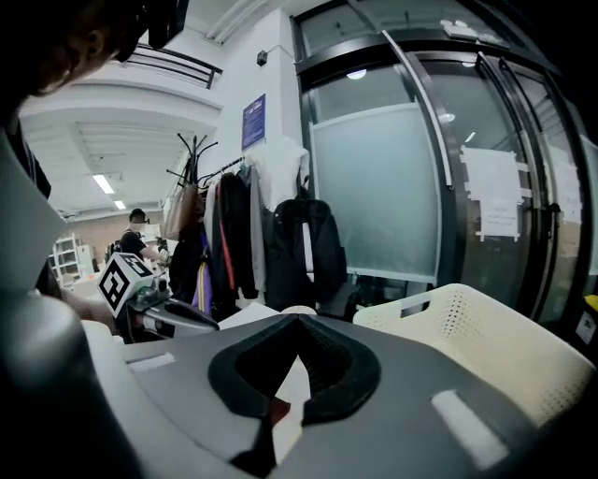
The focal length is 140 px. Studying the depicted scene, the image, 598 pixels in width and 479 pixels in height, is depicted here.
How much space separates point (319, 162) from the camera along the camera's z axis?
1035 mm

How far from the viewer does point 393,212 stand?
81.5 centimetres

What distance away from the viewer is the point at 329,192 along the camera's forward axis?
3.409 feet

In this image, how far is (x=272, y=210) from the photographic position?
0.675 m

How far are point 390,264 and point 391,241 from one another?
15.8cm

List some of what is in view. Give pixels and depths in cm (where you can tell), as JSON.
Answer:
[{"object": "blue rectangular wall sign", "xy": [254, 122], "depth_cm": 87.0}, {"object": "white paper sheets", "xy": [495, 206]}, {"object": "glass door", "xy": [384, 187]}]

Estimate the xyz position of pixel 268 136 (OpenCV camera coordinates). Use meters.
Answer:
(-0.222, -0.748, 0.823)

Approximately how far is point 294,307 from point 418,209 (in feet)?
3.078

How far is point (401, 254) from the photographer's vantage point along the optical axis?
0.826m

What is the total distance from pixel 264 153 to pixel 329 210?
52.0 centimetres

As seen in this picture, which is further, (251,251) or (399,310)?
(251,251)

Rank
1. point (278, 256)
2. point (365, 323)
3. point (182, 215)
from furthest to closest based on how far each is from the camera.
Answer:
point (182, 215), point (278, 256), point (365, 323)

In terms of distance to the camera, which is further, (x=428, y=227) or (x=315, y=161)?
(x=315, y=161)

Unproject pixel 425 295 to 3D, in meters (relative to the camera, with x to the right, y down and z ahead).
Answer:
(0.225, 0.092, 0.195)

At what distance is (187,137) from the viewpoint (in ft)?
4.254

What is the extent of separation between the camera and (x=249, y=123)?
0.903 metres

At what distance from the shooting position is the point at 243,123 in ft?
3.089

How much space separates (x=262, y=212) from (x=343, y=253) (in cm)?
41.0
